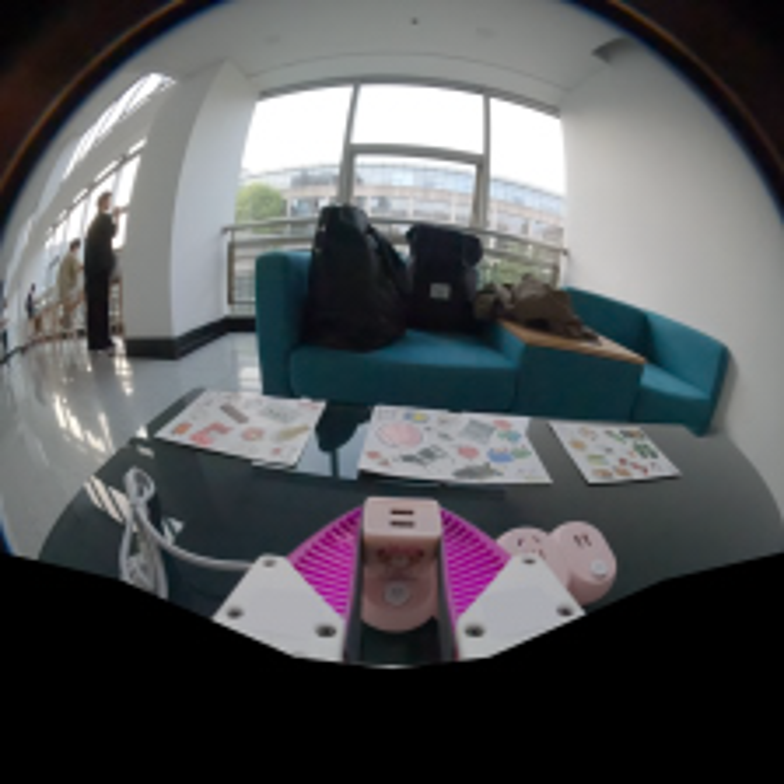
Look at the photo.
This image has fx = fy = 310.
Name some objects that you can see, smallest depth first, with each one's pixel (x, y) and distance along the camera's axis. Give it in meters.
pink round power strip: [586, 551], 0.166 m
sticker sheet: [600, 453], 0.346 m
sticker sheet: [404, 442], 0.357 m
sticker sheet: [246, 425], 0.358 m
black backpack: [358, 281], 0.720 m
teal sofa: [491, 369], 0.742 m
brown bag: [530, 302], 0.790 m
black backpack: [442, 260], 1.070 m

